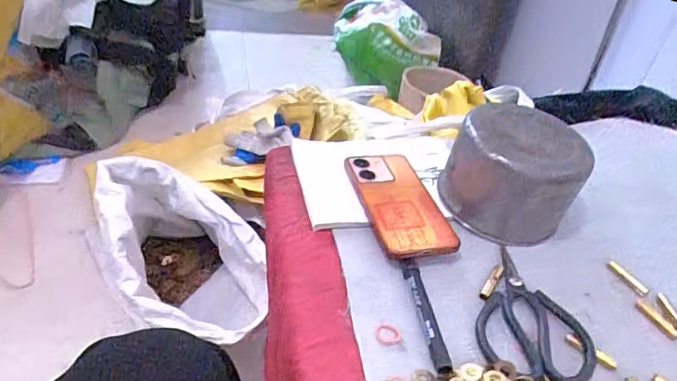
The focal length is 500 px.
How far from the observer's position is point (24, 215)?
3.202ft

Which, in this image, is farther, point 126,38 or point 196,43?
point 196,43

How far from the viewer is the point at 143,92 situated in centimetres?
116.6

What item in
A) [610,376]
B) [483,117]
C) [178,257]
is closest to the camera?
[610,376]

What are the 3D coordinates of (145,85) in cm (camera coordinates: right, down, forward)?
(-44.9, -24.4, 115.3)

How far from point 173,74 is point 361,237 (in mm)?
925

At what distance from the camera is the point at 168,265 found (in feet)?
3.071

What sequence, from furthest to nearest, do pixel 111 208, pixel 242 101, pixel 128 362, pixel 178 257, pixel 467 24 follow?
pixel 467 24
pixel 242 101
pixel 178 257
pixel 111 208
pixel 128 362

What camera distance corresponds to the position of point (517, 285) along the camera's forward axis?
0.459 meters

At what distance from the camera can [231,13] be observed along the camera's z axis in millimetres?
1655

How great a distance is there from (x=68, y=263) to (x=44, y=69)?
1.494ft

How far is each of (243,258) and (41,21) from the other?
69.6 centimetres

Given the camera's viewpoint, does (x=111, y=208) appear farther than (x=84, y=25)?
No

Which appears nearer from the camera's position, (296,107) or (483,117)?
(483,117)

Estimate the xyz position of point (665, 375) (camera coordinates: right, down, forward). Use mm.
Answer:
(269, 153, 409)

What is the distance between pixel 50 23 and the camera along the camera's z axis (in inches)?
39.33

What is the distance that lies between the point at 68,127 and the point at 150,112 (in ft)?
0.605

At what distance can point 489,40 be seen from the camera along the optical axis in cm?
156.5

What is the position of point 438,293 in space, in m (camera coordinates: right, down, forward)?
(0.089, 0.092, 0.441)

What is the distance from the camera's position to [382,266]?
46.0cm

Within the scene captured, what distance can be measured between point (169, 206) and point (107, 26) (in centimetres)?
43.5

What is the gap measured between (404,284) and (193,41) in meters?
1.085

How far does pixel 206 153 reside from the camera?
3.362 feet
